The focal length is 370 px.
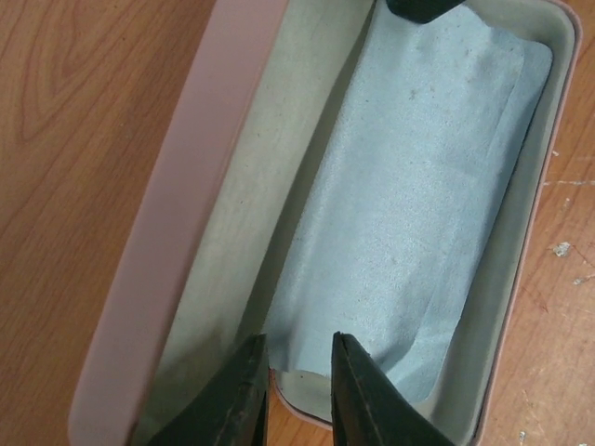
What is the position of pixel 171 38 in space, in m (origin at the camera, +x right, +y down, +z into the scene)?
(-0.054, -0.082, 0.159)

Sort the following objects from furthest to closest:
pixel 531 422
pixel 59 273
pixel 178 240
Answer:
pixel 59 273, pixel 531 422, pixel 178 240

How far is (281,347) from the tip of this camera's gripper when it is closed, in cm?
3.3

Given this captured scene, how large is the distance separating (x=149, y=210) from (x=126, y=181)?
10.2 cm

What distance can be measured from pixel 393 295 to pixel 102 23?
17.3 cm

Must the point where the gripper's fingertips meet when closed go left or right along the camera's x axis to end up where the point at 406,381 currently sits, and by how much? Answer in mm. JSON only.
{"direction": "right", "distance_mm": 39}

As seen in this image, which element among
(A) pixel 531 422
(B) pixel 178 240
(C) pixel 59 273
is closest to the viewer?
(B) pixel 178 240

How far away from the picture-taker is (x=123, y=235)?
0.149 metres

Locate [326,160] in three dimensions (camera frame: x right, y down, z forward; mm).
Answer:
(12, -24, 138)

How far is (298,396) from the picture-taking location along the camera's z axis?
129mm

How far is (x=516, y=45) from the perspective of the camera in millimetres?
137

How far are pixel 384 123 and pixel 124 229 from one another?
0.369 feet

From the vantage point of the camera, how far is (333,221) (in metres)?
0.136

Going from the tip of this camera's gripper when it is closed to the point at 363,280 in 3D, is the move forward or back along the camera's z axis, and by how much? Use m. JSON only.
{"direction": "forward", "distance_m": 0.038}

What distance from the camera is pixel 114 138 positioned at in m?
0.155

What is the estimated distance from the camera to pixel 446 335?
130 millimetres

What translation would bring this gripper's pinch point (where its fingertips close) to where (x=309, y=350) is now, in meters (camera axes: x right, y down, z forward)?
(0.004, 0.009, 0.032)

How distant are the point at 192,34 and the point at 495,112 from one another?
12.9 cm

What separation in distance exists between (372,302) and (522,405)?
0.062m

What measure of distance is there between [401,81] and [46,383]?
183 millimetres

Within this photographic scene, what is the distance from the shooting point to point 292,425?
0.132 m

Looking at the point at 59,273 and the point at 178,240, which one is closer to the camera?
the point at 178,240

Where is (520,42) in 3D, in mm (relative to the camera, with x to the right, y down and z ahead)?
(86, -69, 137)

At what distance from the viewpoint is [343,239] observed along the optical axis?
13.5 cm

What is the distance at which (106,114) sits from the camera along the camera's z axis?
6.20 inches

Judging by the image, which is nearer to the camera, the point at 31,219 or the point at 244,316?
the point at 244,316
